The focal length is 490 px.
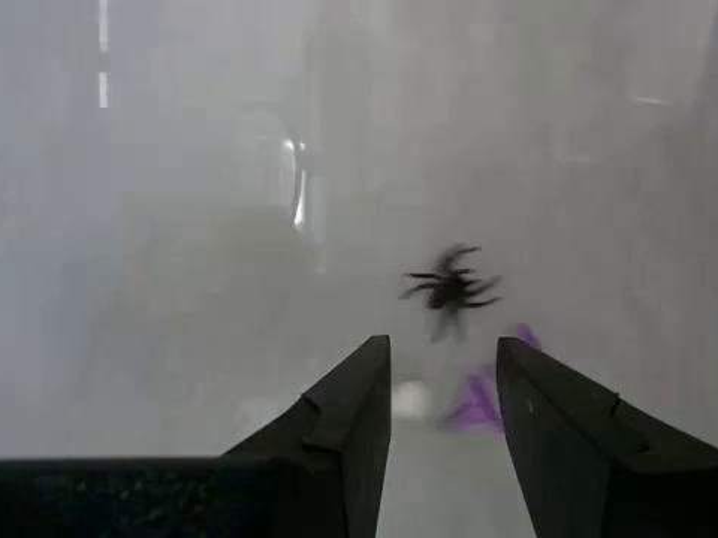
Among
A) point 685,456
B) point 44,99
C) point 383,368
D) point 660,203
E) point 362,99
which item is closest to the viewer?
point 685,456

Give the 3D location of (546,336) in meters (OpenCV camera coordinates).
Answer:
(0.072, 0.026, 0.181)

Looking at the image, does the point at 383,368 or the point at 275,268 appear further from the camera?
the point at 275,268

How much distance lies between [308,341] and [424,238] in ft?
0.171

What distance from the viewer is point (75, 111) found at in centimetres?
14.1

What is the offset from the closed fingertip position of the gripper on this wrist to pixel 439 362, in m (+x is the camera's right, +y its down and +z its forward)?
(0.009, 0.013, 0.062)

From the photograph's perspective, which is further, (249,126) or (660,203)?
(660,203)

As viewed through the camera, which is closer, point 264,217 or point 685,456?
point 685,456

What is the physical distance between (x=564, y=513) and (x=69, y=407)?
135mm

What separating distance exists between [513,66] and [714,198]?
4.42 inches

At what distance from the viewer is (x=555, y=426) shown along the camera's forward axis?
72 millimetres

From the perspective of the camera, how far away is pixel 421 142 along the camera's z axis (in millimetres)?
165

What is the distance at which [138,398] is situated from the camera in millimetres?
148

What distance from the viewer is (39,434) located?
14.2 centimetres

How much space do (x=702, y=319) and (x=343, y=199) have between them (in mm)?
169

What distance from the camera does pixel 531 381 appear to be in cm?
8.1

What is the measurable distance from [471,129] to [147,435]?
144mm

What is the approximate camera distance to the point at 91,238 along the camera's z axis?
143 millimetres

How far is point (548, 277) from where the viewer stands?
0.591 feet

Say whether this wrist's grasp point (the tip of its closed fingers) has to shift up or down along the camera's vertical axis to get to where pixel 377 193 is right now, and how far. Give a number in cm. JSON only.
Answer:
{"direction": "up", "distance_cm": 4.5}

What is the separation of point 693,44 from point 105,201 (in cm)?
23.2

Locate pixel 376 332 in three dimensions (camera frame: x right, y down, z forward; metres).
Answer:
(0.006, 0.022, 0.164)

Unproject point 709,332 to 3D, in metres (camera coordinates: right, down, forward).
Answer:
(0.157, 0.029, 0.203)

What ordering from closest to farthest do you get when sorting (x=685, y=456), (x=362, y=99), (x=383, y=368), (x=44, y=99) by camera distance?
1. (x=685, y=456)
2. (x=383, y=368)
3. (x=44, y=99)
4. (x=362, y=99)

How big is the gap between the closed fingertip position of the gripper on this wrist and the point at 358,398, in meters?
0.039

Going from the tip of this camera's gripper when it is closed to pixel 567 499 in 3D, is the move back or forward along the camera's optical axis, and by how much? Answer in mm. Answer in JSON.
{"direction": "back", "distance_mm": 40}

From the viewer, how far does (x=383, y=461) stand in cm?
9.1
